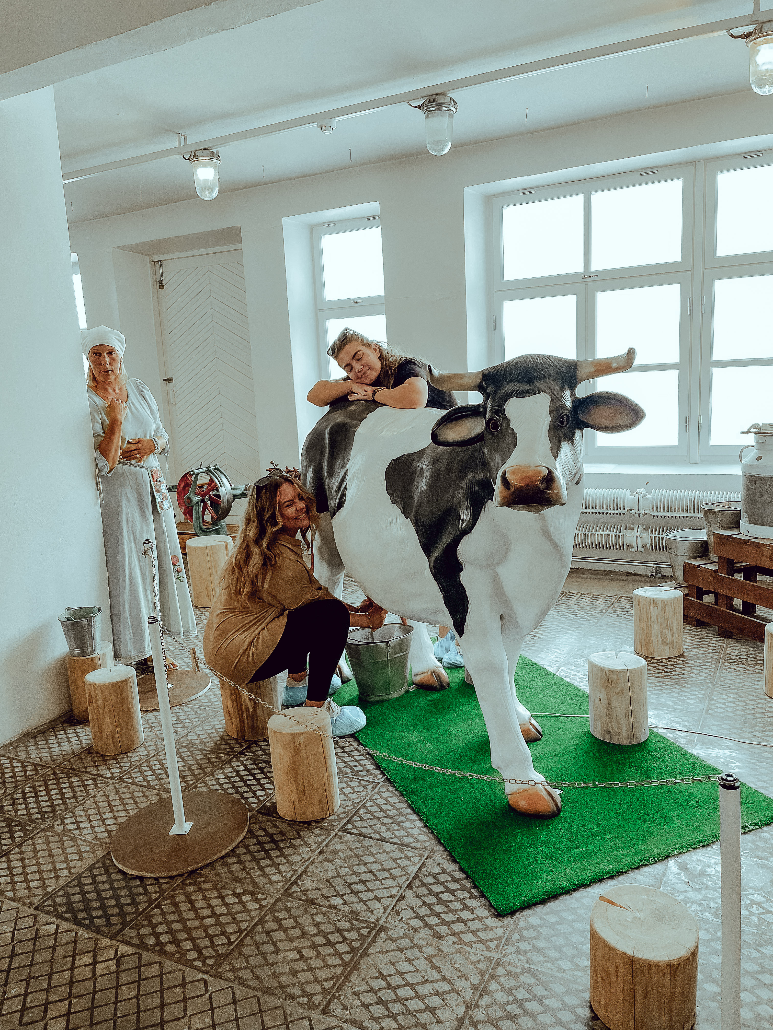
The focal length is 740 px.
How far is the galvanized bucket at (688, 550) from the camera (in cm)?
458.6
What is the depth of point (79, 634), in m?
3.40
